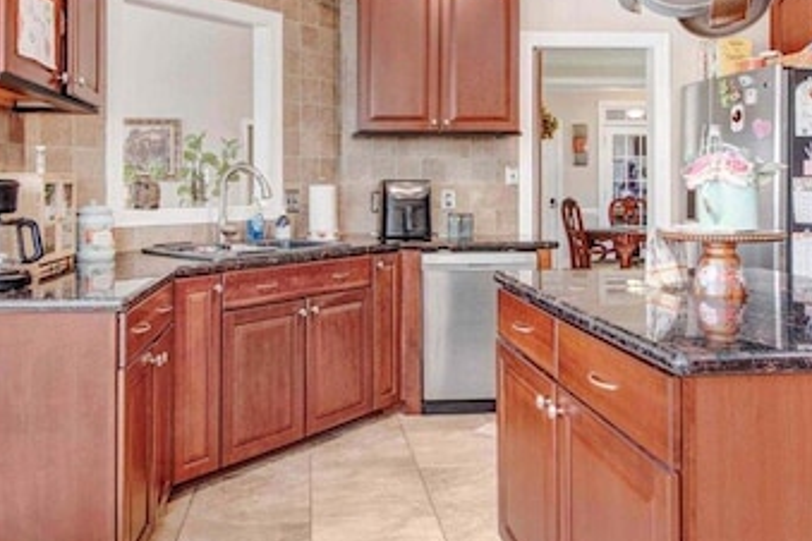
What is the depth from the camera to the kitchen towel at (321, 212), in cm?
396.5
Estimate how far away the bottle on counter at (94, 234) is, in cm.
261.3
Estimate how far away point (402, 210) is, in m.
4.098
